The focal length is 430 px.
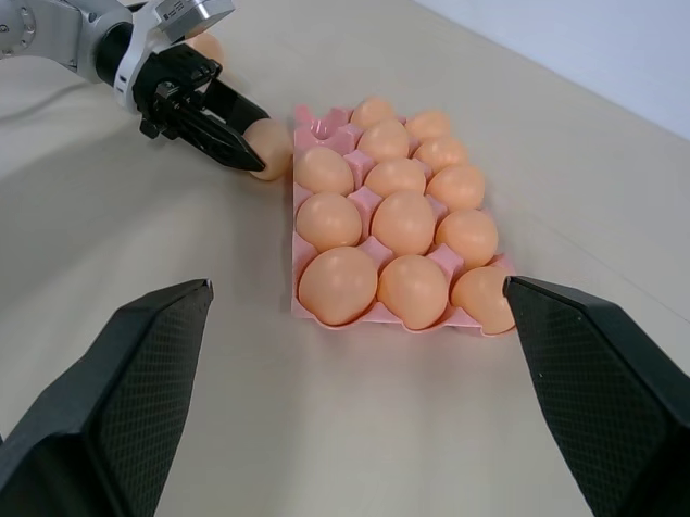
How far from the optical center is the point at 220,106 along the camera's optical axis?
345 millimetres

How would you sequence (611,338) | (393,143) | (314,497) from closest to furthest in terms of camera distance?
(611,338), (314,497), (393,143)

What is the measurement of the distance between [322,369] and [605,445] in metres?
0.190

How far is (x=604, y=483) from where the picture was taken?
0.067 metres

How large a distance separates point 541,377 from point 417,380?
0.569ft

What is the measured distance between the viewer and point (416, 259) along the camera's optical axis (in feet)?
0.839

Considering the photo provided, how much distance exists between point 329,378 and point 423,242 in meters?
0.106

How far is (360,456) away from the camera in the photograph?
21.7 cm

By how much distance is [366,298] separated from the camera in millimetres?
243

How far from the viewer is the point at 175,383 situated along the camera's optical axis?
79 millimetres

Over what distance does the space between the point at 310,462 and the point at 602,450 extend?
0.557 ft

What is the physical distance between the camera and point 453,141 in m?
0.349

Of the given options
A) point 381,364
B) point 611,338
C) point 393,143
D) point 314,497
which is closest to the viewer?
point 611,338

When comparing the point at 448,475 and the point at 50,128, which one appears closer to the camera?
the point at 448,475

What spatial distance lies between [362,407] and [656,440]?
188mm

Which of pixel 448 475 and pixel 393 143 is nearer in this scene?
pixel 448 475

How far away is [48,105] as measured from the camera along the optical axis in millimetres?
364

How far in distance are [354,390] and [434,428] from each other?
0.156 ft

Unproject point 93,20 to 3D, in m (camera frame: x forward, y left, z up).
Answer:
(0.288, 0.172, 0.164)

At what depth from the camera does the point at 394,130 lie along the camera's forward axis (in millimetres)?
337

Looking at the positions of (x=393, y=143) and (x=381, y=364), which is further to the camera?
(x=393, y=143)

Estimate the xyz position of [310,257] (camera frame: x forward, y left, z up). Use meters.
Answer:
(0.262, 0.021, 0.000)

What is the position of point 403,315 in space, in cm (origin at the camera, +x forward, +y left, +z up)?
(24.5, -3.3, -3.3)
